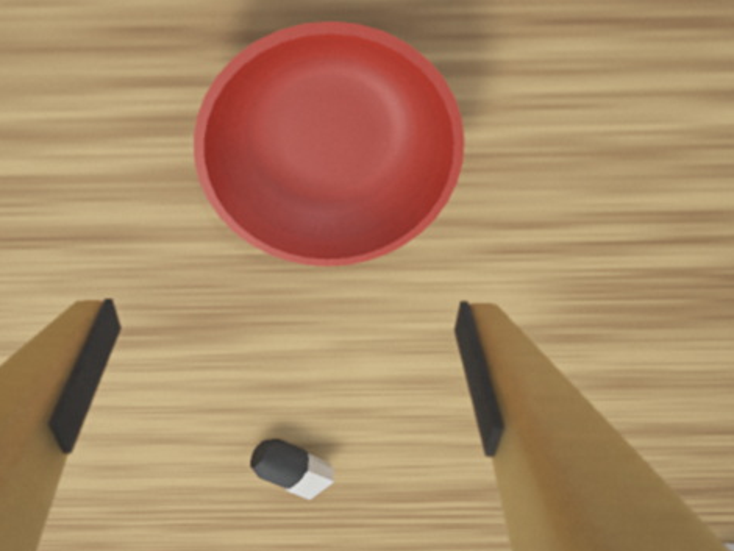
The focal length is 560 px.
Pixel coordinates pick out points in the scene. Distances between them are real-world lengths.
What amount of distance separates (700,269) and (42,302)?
0.855ft

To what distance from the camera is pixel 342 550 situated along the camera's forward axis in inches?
14.09

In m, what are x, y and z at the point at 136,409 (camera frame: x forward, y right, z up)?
(0.262, -0.110, -0.064)

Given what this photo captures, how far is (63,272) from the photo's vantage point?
0.21 m

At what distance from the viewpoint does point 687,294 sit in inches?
9.28

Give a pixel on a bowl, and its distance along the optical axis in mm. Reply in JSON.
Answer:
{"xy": [328, 144], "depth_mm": 177}

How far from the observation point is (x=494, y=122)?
0.18 meters

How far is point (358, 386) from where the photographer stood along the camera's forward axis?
26.0cm

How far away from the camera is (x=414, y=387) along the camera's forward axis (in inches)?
10.36

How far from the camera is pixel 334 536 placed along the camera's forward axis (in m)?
0.35

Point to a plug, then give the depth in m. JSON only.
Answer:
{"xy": [291, 467], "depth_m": 0.272}

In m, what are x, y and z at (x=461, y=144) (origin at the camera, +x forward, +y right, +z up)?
(0.162, 0.027, 0.038)

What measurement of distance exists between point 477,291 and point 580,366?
0.07 metres

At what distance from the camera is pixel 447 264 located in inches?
8.57
